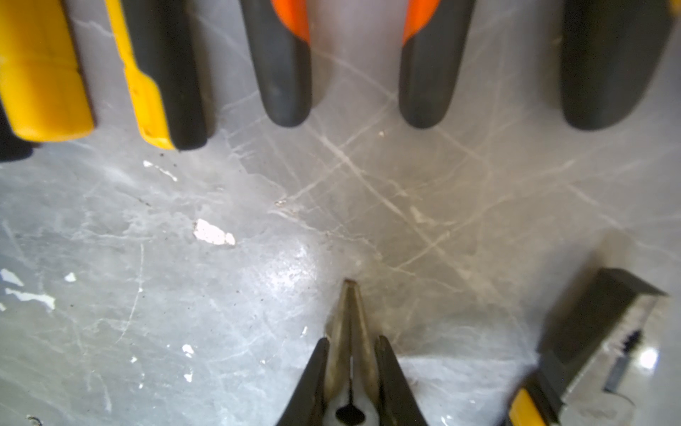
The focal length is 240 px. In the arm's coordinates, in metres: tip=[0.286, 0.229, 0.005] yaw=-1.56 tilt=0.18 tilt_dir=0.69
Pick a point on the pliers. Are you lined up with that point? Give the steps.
Pliers: at (367, 382)
Spot straight below the gripper: (348, 351)
Gap right in the picture ≈ 0.008 m
Gap up in the picture ≈ 0.014 m (measured in the arm's xy plane; from this camera angle, the point appears below the landing spot)
Picture right, in the arm's axes = (cos(yaw), sin(yaw)) = (cos(-1.56), sin(-1.56)) = (0.011, -1.000)
Picture up, in the arm's axes = (-sin(yaw), cos(yaw)) = (1.000, 0.011)
Move = gap right * picture right + gap up * picture up = 0.008 * (0.011, -1.000) + 0.014 * (1.000, 0.011) = (0.014, -0.008) m
Goal = tip + move = (0.286, 0.229) + (0.014, -0.008) = (0.300, 0.221) m
Distance to move = sqrt(0.014^2 + (-0.008)^2) = 0.016 m
Lined up (within 0.02 m)? 0.016 < 0.02, so yes
